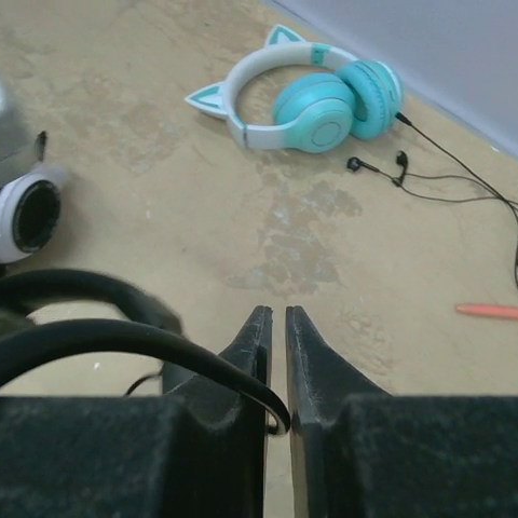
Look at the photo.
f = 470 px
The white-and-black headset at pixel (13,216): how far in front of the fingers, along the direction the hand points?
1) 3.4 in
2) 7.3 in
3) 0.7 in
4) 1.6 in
2

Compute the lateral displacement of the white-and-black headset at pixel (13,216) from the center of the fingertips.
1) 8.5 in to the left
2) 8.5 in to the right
1

